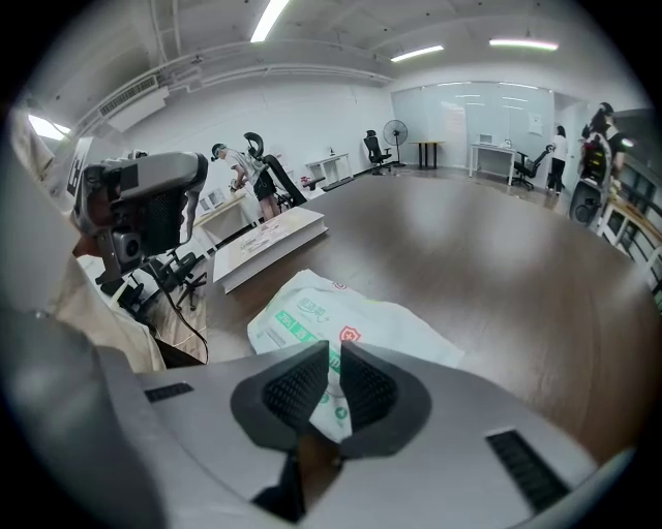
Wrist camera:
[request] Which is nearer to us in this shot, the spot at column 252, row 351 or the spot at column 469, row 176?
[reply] spot at column 252, row 351
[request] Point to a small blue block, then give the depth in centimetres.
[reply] Small blue block not visible
